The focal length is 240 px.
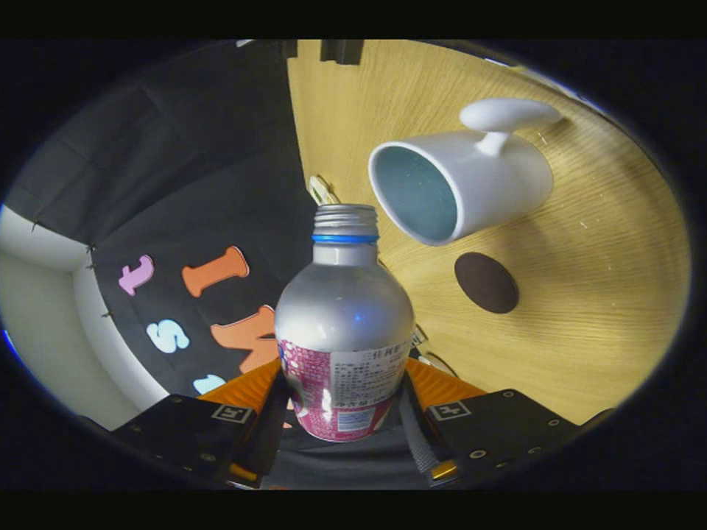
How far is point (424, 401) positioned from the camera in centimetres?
8.5

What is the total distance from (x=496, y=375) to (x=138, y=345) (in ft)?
3.916

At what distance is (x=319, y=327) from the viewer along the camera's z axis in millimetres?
84

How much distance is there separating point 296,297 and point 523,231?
15.2 cm

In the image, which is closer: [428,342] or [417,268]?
[417,268]

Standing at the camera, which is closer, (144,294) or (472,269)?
(472,269)

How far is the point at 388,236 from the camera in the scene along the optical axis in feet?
1.201

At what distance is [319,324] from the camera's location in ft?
0.278

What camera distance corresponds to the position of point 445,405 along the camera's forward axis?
0.238ft

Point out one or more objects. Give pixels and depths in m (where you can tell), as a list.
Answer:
- bottle [342, 316]: 0.085 m
- cup [459, 179]

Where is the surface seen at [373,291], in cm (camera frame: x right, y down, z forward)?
(0.8, 1.2, 9.3)

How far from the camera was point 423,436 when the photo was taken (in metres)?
0.062

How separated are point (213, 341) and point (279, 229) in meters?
0.528

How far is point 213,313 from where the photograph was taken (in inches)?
29.06

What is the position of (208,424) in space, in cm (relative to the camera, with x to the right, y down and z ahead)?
(-4.9, 6.4, 5.4)

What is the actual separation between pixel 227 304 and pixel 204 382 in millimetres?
398

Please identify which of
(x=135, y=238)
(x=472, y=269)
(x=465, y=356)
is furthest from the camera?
(x=135, y=238)

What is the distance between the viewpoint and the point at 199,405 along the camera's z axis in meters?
0.064
